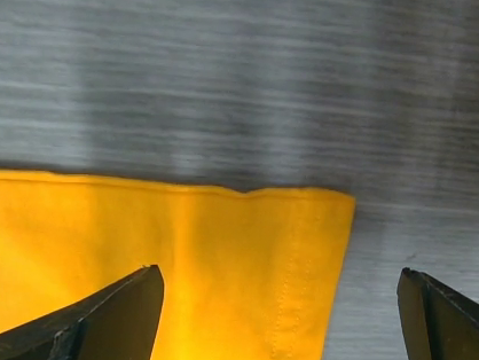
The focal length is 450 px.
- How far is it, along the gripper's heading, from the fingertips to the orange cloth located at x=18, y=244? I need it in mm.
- 12 mm or so.
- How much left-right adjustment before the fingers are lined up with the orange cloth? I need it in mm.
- About 92 mm left, I think.
